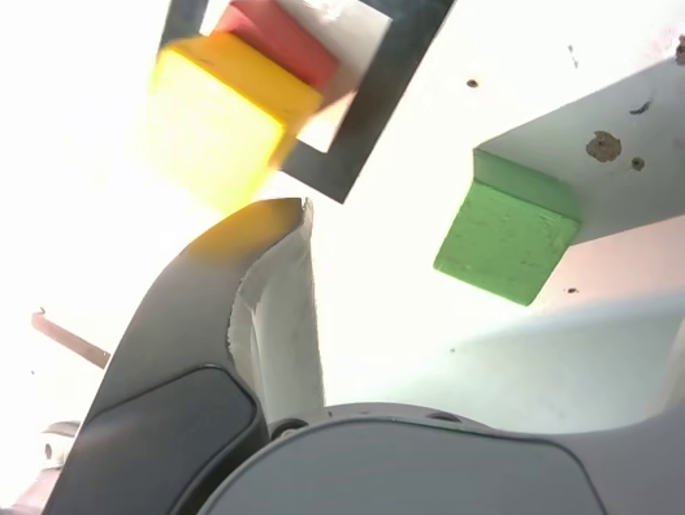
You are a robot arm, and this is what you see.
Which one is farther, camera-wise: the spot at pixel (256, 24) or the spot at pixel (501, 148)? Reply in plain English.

From the camera's viewpoint, the farther of the spot at pixel (256, 24) and the spot at pixel (501, 148) is the spot at pixel (501, 148).

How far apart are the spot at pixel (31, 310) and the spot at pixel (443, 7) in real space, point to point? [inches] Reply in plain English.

In the real scene, the spot at pixel (31, 310) and the spot at pixel (443, 7) are separated by 11.8in, point to point.

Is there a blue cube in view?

No.

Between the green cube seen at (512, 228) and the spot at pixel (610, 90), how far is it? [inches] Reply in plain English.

A straight line from the spot at pixel (610, 90) to the green cube seen at (512, 228) would be 2.5in long.

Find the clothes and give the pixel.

I'd need a view that shows the clothes, and this one doesn't.

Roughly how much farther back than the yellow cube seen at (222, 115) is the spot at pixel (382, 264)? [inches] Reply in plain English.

In this image, the spot at pixel (382, 264) is behind the yellow cube seen at (222, 115) by roughly 4.1in.

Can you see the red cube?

Yes.

